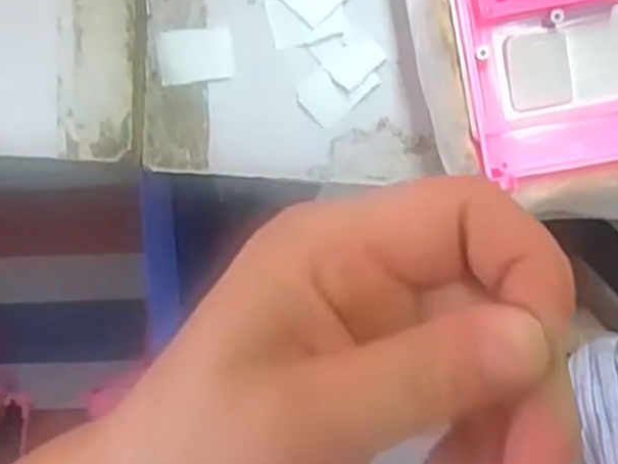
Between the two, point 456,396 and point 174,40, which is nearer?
point 456,396

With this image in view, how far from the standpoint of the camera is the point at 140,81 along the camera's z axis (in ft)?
1.005

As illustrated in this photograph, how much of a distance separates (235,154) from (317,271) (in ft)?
0.506

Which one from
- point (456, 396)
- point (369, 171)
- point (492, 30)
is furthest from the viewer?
point (369, 171)

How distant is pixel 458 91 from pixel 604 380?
11.2cm

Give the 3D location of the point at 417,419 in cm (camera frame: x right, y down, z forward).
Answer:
(2.3, 3.8, 15.3)

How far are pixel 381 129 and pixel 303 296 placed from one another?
0.488 ft

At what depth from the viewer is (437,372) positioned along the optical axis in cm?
15.1

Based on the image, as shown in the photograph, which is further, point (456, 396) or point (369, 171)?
point (369, 171)

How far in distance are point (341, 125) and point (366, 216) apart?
0.145 m

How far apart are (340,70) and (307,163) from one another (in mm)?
39

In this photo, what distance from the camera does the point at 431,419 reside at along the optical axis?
0.153 m

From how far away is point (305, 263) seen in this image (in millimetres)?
167

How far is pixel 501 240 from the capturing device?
158mm

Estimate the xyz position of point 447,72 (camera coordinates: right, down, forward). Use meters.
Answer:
(0.049, -0.056, 0.260)

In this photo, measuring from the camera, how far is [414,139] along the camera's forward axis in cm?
30.2

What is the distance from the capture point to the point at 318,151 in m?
0.306

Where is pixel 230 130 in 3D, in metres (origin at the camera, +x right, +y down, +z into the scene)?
(-0.030, -0.041, 0.312)

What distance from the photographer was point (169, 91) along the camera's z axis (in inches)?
12.34

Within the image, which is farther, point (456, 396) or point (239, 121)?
point (239, 121)

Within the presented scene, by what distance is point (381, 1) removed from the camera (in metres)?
0.296

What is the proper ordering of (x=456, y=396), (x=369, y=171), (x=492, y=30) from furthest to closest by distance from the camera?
(x=369, y=171) → (x=492, y=30) → (x=456, y=396)
